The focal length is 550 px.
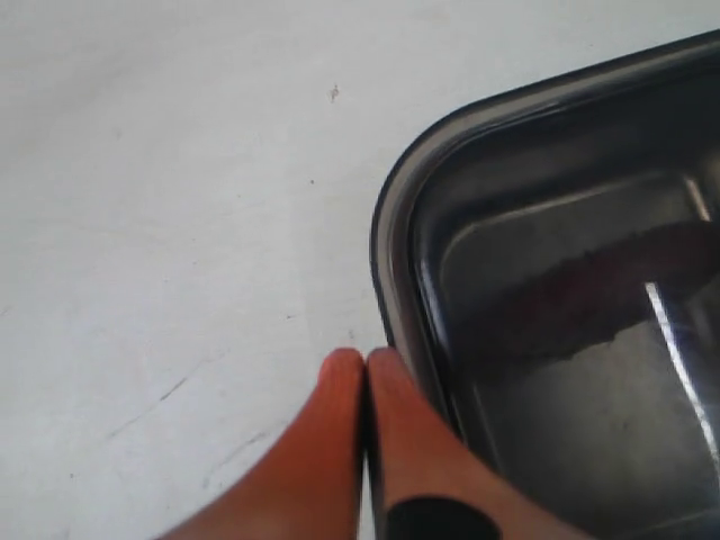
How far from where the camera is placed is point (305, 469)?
0.240 feet

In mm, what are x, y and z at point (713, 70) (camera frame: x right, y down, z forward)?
(102, -50, 160)

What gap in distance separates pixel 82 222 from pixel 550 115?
182 millimetres

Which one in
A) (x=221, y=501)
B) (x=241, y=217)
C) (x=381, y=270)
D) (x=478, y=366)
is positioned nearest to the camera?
(x=221, y=501)

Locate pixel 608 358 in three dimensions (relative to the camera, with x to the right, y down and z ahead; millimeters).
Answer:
(88, 40, 198)

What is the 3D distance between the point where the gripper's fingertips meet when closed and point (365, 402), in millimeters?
21

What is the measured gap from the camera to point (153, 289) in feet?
0.716

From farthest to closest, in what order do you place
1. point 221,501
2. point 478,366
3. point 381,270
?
point 478,366, point 381,270, point 221,501

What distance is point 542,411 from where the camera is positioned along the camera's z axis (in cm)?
19.6

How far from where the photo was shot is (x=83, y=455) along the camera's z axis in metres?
0.208

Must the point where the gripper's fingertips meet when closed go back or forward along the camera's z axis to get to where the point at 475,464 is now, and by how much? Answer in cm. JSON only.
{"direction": "back", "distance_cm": 4.5}

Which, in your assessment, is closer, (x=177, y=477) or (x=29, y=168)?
(x=177, y=477)

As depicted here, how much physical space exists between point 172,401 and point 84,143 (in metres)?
0.113

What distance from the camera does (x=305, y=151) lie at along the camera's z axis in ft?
0.734

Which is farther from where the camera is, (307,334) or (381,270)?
(307,334)

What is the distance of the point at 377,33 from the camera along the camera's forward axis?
0.758 ft

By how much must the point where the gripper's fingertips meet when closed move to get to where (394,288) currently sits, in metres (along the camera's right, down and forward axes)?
(0.008, -0.020, 0.024)

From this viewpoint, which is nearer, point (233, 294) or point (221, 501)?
point (221, 501)

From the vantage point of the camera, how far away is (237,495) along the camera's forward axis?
0.220 feet

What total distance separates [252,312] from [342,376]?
11.8cm

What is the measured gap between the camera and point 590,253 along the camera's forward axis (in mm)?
203

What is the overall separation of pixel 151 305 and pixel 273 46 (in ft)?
0.386

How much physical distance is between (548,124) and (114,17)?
0.193 m

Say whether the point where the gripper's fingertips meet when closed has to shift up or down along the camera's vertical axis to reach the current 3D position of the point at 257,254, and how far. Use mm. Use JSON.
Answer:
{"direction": "up", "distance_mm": 28}

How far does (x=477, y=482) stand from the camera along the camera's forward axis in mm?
70

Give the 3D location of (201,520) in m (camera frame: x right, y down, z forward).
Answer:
(-0.017, 0.030, 0.061)

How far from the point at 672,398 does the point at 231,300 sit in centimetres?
16.2
